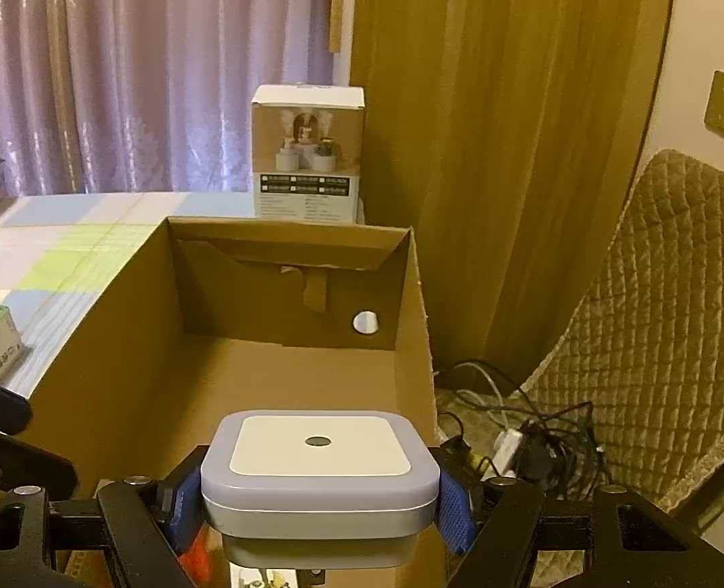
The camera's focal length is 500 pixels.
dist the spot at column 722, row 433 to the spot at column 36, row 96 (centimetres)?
Somewhere around 185.7 cm.
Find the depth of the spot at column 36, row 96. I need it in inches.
51.0 in, roughly.
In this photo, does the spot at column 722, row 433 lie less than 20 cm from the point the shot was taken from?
no
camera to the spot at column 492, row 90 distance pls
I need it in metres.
Maybe 0.697 m.
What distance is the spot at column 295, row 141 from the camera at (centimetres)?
57.2 cm from the camera.
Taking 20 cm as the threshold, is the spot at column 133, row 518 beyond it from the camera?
no
